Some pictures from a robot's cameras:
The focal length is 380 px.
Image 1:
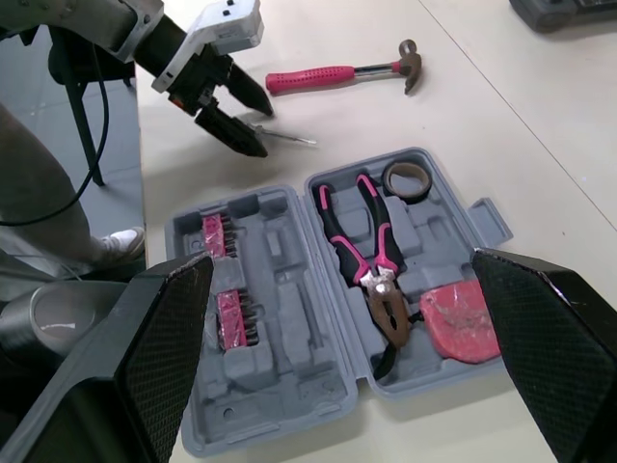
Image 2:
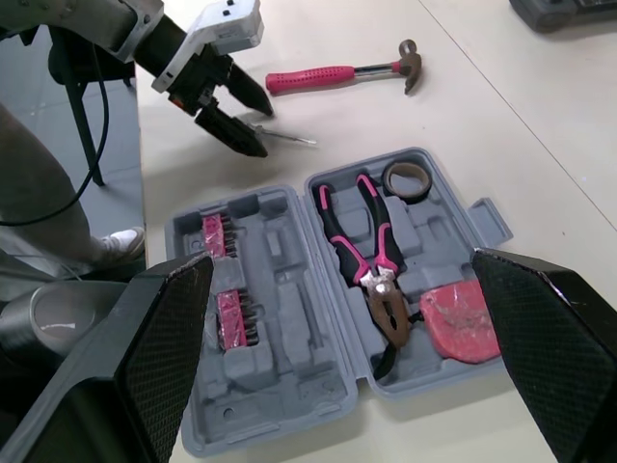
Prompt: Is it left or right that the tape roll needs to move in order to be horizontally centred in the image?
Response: left

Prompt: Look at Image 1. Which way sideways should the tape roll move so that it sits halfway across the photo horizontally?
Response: left

